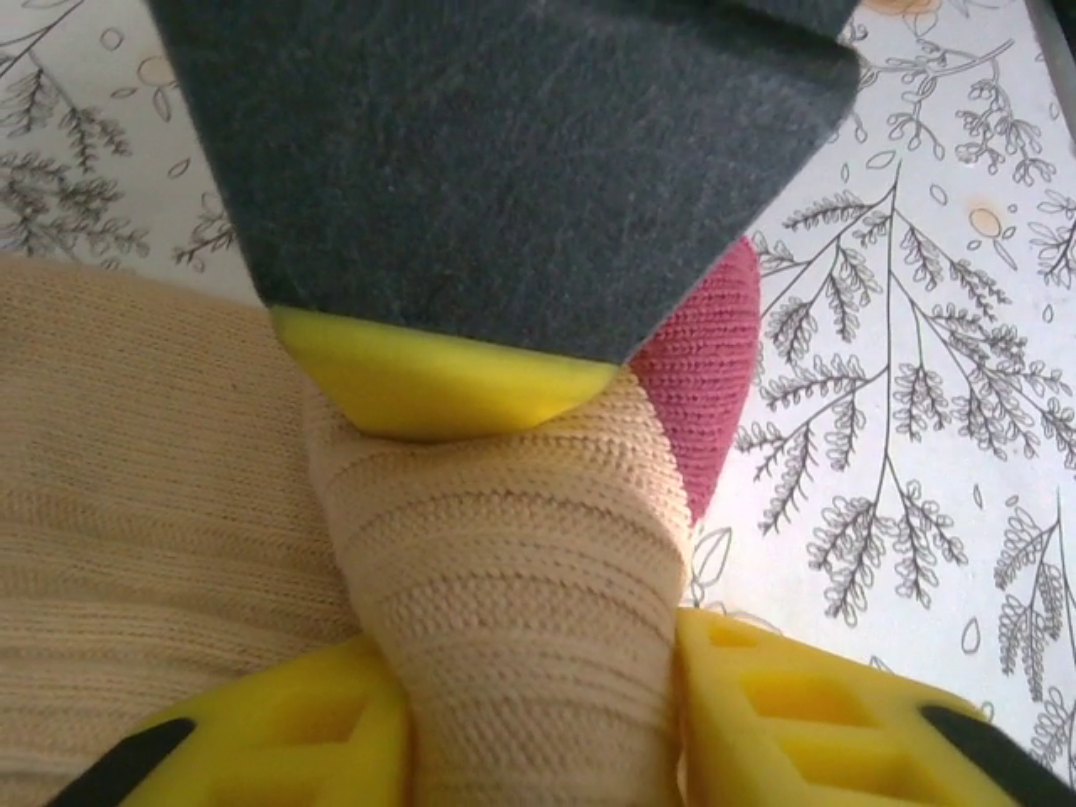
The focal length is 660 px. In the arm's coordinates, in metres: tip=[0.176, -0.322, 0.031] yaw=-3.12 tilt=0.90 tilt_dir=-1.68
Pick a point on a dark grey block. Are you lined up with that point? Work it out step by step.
Dark grey block: at (506, 168)
Spot straight below the gripper: (556, 644)
Gap right in the image ≈ -0.012 m
Gap up in the image ≈ 0.030 m
Image right, in the arm's axes = (cos(yaw), sin(yaw)) = (cos(-3.12), sin(-3.12)) = (-1.000, -0.022)
Image up, in the arm's axes = (-sin(yaw), cos(yaw)) = (0.022, -1.000)
Move = gap right × image right + gap up × image up = -0.012 × (-1.000, -0.022) + 0.030 × (0.022, -1.000) = (0.013, -0.030) m
New position = tip + move = (0.176, -0.322) + (0.013, -0.030) = (0.189, -0.352) m
Length of the move = √(0.013² + (-0.030)²) = 0.033 m
Lined up (within 0.02 m)? 0.033 ≥ 0.02, so no
